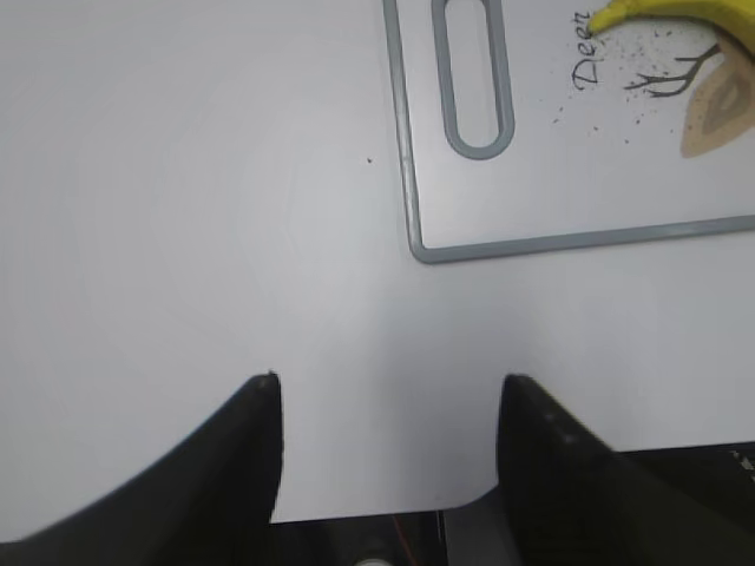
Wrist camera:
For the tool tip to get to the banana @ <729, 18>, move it nineteen centimetres to the right, nine centimetres up and twenty-four centimetres forward.
